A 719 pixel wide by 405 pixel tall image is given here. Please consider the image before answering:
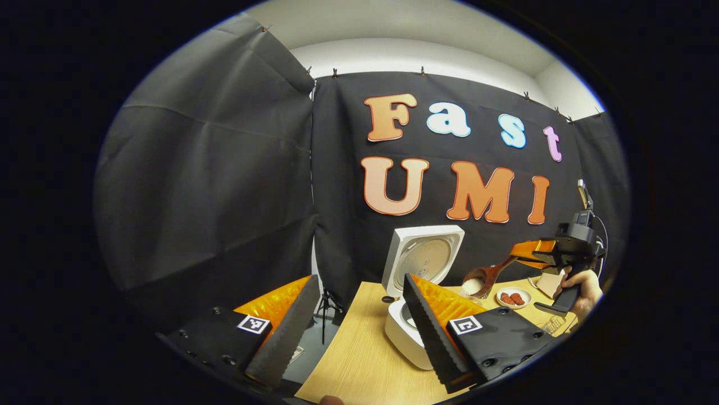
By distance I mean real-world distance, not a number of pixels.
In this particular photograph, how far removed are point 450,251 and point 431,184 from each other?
0.449 m

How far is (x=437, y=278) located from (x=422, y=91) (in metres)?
1.065

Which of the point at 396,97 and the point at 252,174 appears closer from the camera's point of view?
the point at 252,174

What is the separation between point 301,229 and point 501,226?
1037 mm

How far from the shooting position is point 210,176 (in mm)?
370

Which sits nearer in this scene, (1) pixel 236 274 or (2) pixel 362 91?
(1) pixel 236 274

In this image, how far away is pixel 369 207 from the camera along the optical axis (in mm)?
954

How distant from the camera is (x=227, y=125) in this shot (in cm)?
40.2

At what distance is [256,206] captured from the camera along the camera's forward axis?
1.854 ft

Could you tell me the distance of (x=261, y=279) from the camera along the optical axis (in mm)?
553

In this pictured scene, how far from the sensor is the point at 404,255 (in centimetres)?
41.6

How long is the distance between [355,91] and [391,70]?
32.8 centimetres

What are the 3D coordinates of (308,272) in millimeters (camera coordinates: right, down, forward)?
(-304, 454, 937)

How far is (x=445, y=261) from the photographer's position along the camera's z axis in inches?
18.75

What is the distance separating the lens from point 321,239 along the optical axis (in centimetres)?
101.5

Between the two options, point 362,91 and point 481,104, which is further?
point 362,91

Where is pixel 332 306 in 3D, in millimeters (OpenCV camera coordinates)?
(-211, 866, 1120)
